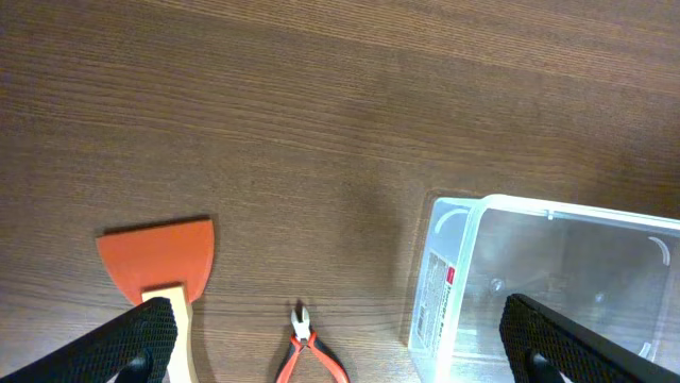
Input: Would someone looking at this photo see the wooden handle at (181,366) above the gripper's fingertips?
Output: No
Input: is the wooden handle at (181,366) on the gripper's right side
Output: No
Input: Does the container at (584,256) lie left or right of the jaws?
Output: Right
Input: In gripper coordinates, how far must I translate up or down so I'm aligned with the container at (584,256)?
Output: Down: 151 millimeters
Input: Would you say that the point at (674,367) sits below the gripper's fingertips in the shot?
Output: Yes
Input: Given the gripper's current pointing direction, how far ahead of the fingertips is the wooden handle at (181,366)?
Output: 134 millimeters
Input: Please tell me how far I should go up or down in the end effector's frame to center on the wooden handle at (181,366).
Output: Down: 201 millimeters
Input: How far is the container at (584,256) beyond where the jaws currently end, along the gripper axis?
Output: 228 millimeters
